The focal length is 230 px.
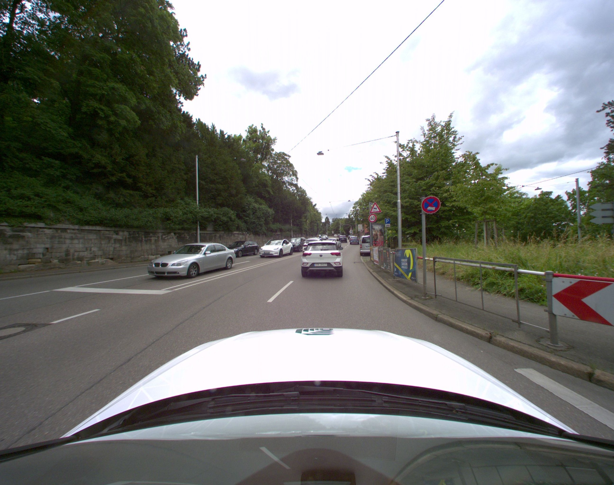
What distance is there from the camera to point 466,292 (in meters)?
5.82

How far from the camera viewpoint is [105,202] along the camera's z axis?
14.7 meters

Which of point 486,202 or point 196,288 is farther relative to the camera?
point 486,202

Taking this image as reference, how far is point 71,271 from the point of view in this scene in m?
10.6

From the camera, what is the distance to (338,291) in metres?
7.09

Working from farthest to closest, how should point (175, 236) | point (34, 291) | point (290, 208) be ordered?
1. point (290, 208)
2. point (175, 236)
3. point (34, 291)

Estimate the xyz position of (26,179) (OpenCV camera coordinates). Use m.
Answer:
(-13.82, -2.97, 11.16)

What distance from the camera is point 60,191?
1170 cm

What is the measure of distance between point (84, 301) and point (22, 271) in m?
8.10

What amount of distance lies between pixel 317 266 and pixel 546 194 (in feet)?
148

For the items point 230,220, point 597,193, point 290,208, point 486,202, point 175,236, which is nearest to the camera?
point 486,202

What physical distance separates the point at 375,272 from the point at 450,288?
150 inches

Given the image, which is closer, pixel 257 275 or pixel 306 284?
pixel 306 284

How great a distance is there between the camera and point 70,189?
13.1m

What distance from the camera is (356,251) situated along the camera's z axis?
1055 inches

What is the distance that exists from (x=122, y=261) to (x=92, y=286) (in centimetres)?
774

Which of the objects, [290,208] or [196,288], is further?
[290,208]

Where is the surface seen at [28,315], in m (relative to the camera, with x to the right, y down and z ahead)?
(-6.04, 1.57, 4.90)

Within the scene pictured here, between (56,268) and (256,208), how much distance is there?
19677 mm

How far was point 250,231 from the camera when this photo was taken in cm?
2903

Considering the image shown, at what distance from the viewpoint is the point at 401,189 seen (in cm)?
1988

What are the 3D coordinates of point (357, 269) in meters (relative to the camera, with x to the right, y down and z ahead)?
(2.46, 1.47, 12.23)

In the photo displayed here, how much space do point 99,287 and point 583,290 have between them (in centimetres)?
1174
